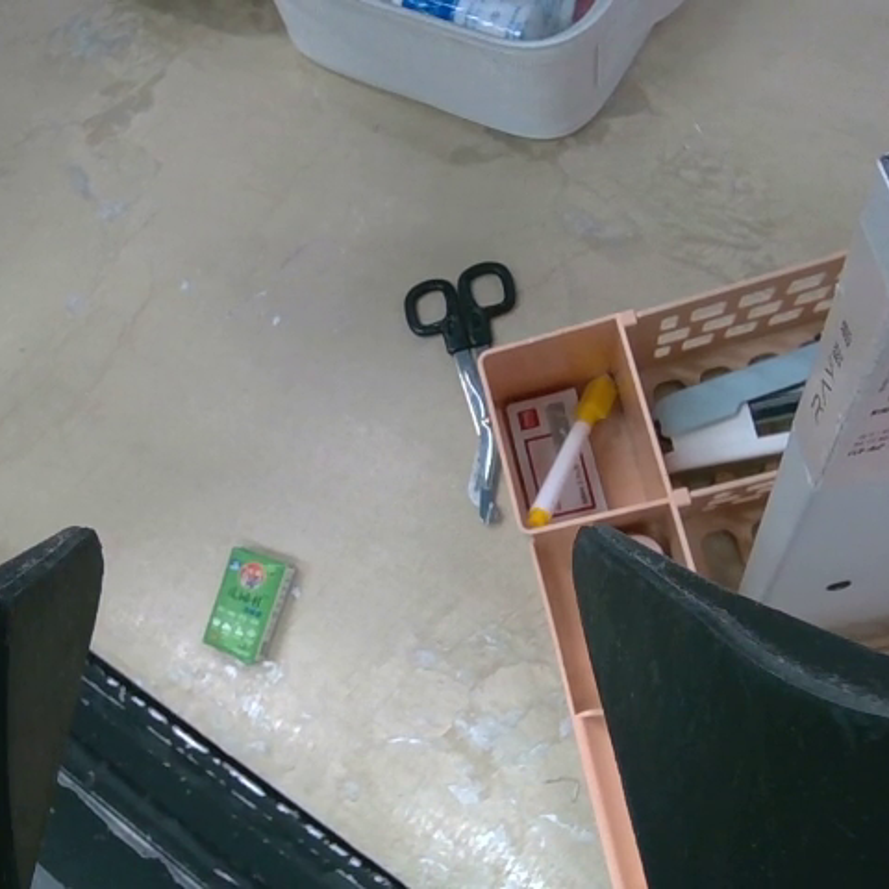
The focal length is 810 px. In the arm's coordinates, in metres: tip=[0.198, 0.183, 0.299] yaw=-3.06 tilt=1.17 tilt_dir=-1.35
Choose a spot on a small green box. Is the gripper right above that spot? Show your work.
Small green box: pixel (256, 584)
Where the gripper would land: (517, 617)
Error right in the picture ≈ -0.140 m
Error up in the picture ≈ 0.019 m
Picture right, in the arm's axes = (cos(yaw), sin(yaw)) = (cos(-3.06), sin(-3.06)) = (-0.997, -0.082)
Picture up, in the arm's axes = (-sin(yaw), cos(yaw)) = (0.082, -0.997)
Move = error right × picture right + error up × picture up = -0.140 × (-0.997, -0.082) + 0.019 × (0.082, -0.997) = (0.141, -0.007) m
Goal = tip + move = (0.198, 0.183) + (0.141, -0.007) = (0.339, 0.176) m
Distance to move = √(0.141² + (-0.007)²) = 0.141 m
Lined up (within 0.02 m)? 0.141 ≥ 0.02, so no
